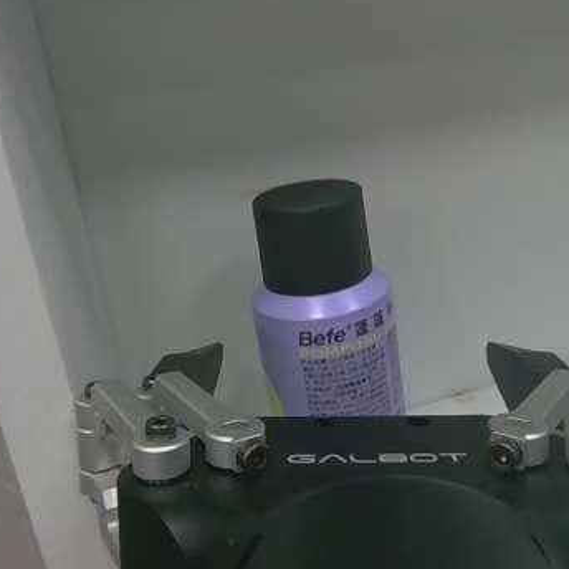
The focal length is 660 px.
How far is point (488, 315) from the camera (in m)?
0.296
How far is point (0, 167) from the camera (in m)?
0.135
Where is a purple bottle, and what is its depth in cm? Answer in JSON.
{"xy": [321, 301], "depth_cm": 19.3}
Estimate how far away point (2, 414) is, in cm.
14.9
